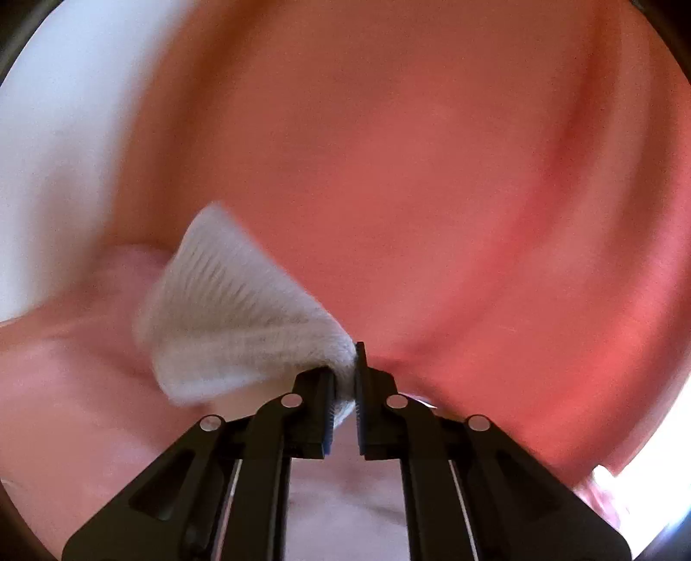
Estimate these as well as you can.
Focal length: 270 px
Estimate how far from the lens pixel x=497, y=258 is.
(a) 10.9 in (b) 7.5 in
a
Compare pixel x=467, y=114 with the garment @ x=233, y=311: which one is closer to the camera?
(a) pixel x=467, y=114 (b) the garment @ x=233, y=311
b
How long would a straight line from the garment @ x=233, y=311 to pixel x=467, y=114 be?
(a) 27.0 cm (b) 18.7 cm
a
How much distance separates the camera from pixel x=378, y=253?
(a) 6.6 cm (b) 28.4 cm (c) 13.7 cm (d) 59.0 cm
b
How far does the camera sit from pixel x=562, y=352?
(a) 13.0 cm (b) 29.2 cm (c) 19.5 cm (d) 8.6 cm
b
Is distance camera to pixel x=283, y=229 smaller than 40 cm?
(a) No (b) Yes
b
